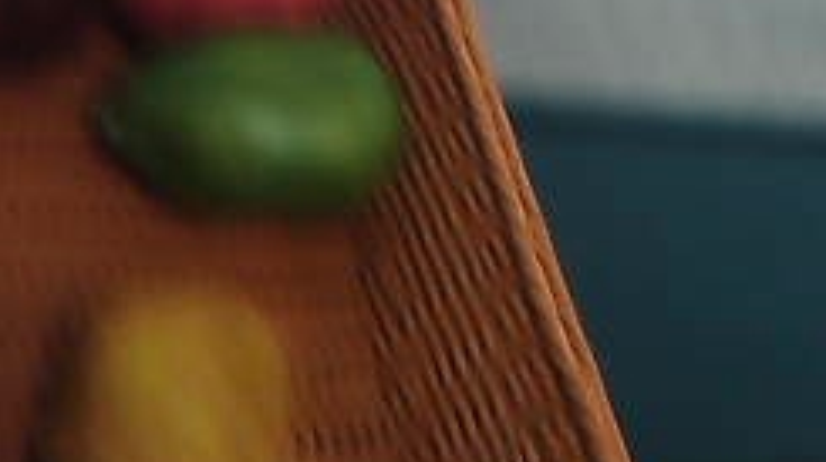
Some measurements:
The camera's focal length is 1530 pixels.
Please compute the straight-line distance between the green fruit @ (234, 119) and the tray @ (804, 295). Report lengths in millimeters. A rough figure will do.
233 mm
Planning a pinch grasp on the green fruit @ (234, 119): how wide is it (millimeters)? A rough figure will do.
48 mm
Order the green fruit @ (234, 119) and the tray @ (804, 295) by distance to the camera: which is closest?
the green fruit
Can you estimate how long the green fruit @ (234, 119) is (millimeters)? A rough figure will do.
83 mm
